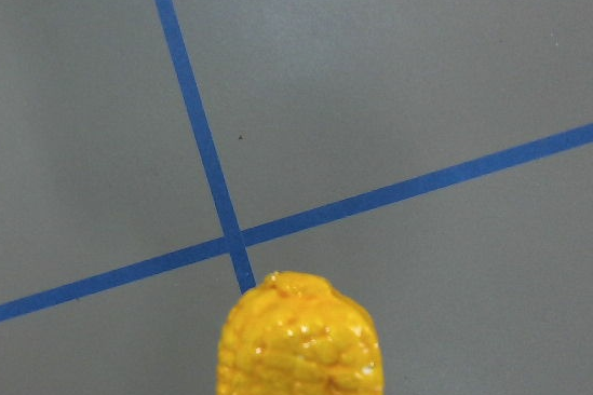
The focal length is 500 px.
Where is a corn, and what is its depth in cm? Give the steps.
Location: (301, 383)
Edge pixels: (218, 365), (381, 365)
Size in the image = 381 - 218 = 163 px
Actual size: about 4.5 cm
Distance = focal length * actual size / size in the image = 500 * 4.5 / 163 = 13.8 cm
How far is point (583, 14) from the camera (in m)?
0.28
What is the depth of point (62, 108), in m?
0.31
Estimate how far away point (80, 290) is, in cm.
30.5
